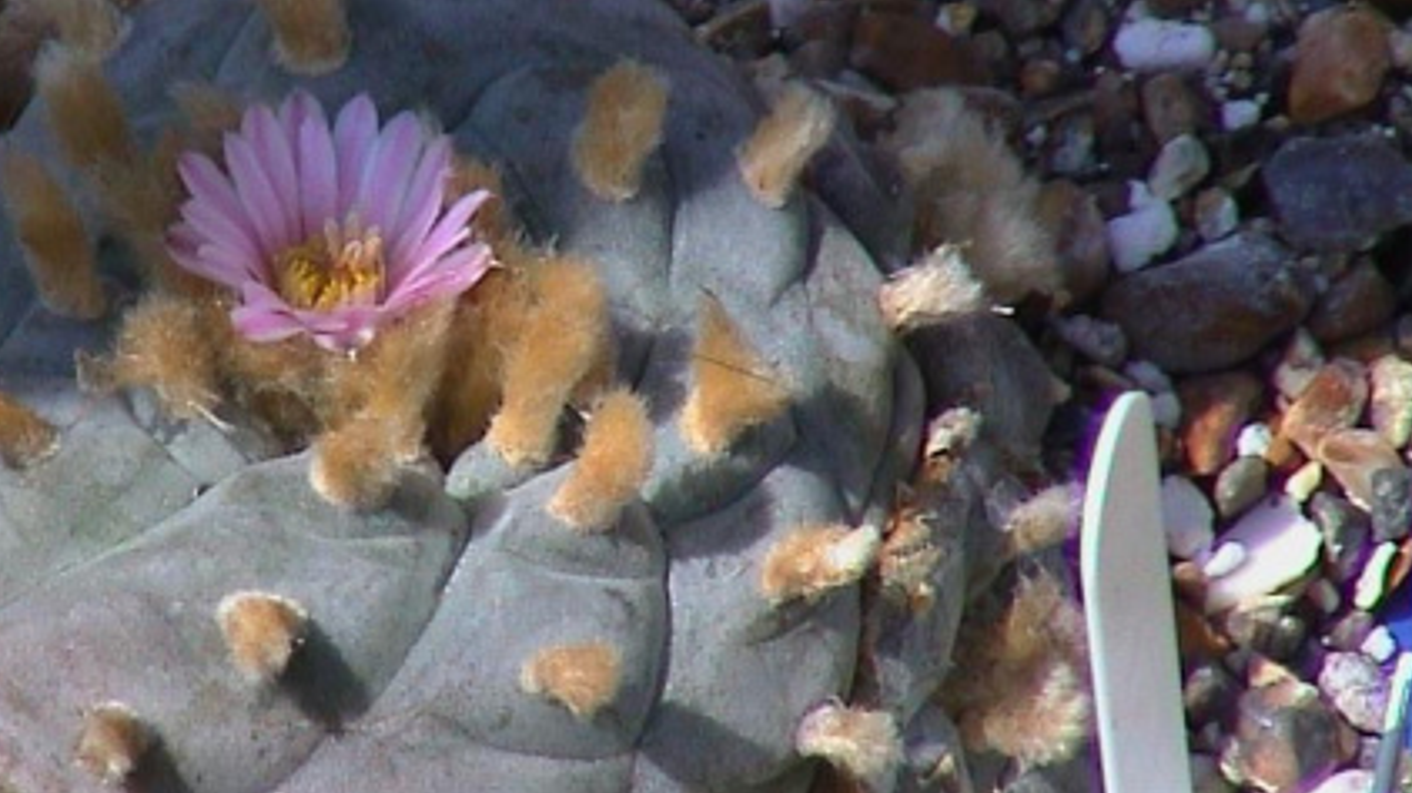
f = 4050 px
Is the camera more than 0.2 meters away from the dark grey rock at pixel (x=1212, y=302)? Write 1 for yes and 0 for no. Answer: 1
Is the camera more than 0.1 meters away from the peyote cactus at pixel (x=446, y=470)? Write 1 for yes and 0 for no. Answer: 1
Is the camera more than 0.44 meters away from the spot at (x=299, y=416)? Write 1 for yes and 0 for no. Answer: 0
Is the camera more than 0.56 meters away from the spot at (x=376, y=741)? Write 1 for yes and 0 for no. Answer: 0
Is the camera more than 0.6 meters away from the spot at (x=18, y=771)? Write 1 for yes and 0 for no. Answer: 0
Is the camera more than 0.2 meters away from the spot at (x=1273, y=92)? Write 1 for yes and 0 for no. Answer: 1
